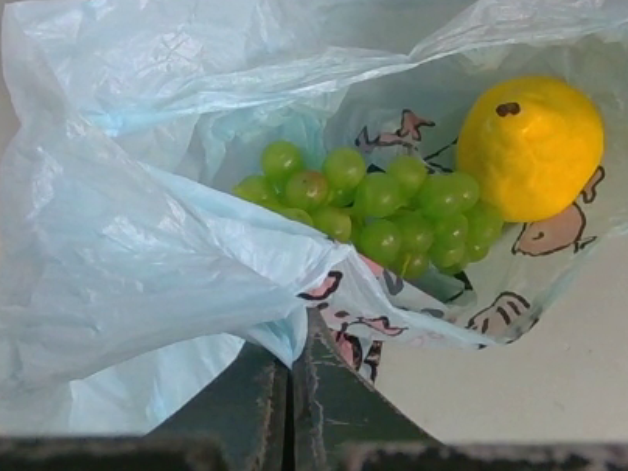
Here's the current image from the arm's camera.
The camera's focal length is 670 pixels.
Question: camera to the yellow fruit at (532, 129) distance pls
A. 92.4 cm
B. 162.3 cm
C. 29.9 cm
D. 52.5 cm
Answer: C

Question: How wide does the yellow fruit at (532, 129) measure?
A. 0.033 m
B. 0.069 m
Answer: B

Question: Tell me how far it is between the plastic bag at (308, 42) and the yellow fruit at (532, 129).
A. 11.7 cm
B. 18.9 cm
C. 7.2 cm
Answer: A

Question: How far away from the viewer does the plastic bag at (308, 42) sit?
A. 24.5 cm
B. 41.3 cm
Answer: A

